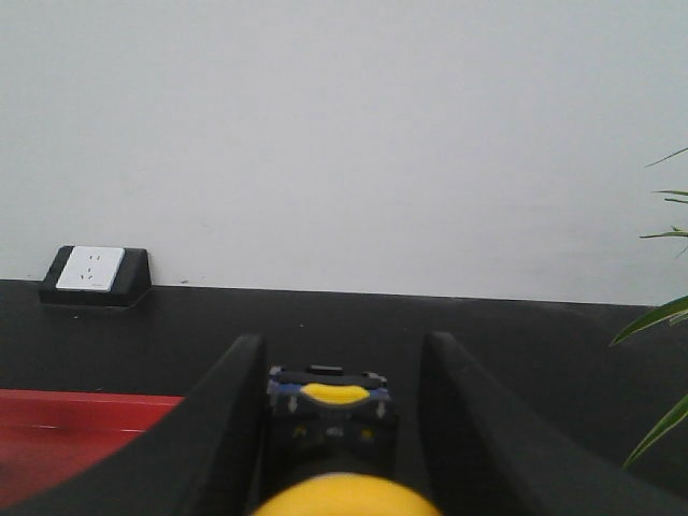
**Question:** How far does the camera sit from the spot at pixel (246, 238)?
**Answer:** approx. 91.1 cm

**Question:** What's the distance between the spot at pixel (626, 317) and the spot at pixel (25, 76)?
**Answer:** approx. 102.8 cm

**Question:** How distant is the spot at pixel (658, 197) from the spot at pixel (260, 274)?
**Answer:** approx. 66.6 cm

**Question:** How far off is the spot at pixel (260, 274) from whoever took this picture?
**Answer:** approx. 93.3 cm

